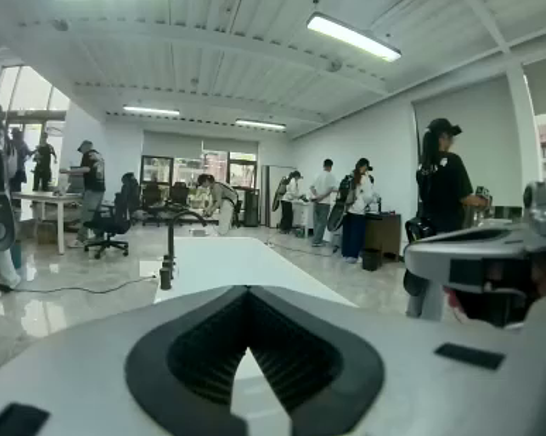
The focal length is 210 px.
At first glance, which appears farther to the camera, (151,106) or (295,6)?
(151,106)

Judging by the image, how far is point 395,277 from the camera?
2744mm

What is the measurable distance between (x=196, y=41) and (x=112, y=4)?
1.080 meters

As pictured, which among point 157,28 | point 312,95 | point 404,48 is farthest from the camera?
point 312,95

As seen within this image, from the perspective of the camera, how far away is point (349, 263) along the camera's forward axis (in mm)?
3350

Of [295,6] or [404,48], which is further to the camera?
[404,48]

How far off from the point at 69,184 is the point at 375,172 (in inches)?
278.37

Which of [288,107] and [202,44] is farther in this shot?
[288,107]

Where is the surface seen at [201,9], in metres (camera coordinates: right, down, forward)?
(-0.709, -2.193, 1.503)

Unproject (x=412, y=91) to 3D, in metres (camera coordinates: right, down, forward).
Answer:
(2.378, -1.964, 2.843)

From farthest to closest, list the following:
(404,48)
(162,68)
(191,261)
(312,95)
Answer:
(312,95), (162,68), (404,48), (191,261)

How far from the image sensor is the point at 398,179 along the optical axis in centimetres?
333.9

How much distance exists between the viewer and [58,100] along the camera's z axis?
3.679 metres

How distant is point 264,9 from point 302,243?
3.952 metres

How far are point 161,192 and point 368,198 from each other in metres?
4.524

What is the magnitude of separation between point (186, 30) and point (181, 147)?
3.293m

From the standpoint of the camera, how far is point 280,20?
5.719 feet

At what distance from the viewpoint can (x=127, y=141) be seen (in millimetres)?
4383

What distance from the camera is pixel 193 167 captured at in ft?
16.183

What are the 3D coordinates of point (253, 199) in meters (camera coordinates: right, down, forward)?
(-0.505, -0.467, 5.467)

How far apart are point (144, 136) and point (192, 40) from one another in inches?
135.67

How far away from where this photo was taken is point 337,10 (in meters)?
1.554

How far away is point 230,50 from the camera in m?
2.047
